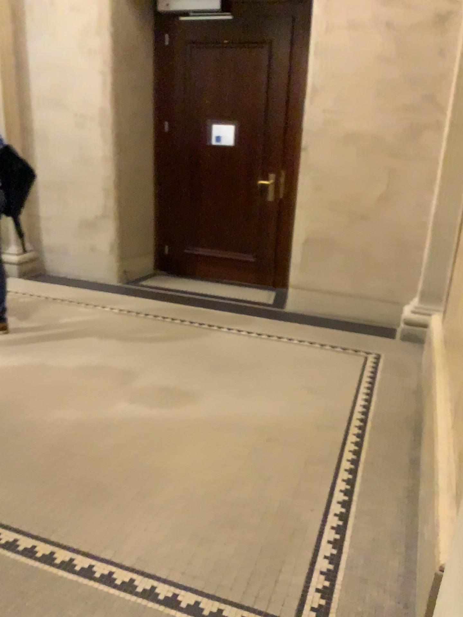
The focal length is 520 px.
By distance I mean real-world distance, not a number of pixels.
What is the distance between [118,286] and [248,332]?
61.4 inches

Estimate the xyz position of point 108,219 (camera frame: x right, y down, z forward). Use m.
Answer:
(-1.14, -0.80, 4.78)

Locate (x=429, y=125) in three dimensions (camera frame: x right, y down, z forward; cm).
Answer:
(140, -129, 370)

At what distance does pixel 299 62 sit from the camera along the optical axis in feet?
13.6

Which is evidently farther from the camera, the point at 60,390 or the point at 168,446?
the point at 60,390

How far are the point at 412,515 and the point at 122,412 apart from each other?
1.51 m

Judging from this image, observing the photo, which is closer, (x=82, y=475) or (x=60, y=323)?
(x=82, y=475)

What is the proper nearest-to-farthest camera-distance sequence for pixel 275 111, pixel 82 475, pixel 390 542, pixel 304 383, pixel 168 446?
pixel 390 542, pixel 82 475, pixel 168 446, pixel 304 383, pixel 275 111

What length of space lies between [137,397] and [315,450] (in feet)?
3.43

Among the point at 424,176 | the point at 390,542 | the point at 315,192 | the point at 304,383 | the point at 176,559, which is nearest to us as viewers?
the point at 176,559

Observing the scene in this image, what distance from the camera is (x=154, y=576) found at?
5.81 feet

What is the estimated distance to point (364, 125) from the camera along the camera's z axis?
3854 millimetres

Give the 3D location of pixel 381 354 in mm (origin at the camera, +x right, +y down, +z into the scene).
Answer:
(1057, 339, 3699)

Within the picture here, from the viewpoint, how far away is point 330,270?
14.0 feet

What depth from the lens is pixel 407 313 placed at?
3.97m

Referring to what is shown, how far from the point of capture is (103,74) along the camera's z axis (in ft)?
14.5

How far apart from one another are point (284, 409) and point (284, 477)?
60 cm

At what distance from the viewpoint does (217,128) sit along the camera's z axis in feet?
15.8

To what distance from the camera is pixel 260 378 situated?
128 inches

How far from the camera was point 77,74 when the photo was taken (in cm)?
447

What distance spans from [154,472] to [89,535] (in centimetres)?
43

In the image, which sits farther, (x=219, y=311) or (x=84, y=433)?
(x=219, y=311)

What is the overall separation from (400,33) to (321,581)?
11.4ft
